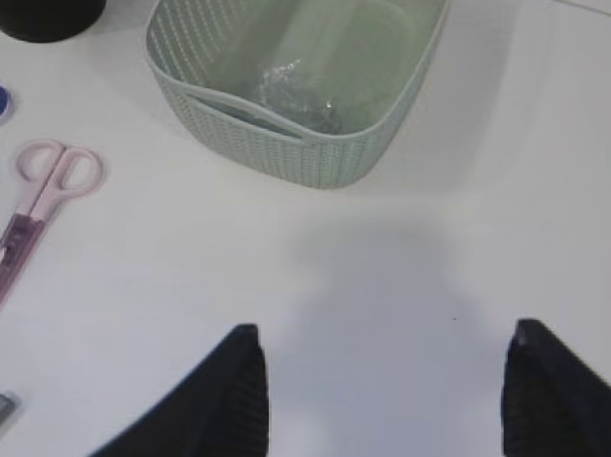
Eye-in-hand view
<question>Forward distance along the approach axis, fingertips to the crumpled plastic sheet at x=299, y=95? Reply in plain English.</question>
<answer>Along the gripper's pointing direction, the crumpled plastic sheet at x=299, y=95 lies ahead of the fingertips by 357 millimetres.</answer>
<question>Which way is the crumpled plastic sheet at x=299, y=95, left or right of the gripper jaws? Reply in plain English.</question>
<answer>To reach the crumpled plastic sheet at x=299, y=95, the hand has to go left.</answer>
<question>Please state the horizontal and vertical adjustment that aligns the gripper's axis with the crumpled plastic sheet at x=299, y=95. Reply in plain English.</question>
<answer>To center the crumpled plastic sheet at x=299, y=95 on the tool axis, the gripper moves 52 millimetres to the left and 53 millimetres down.</answer>
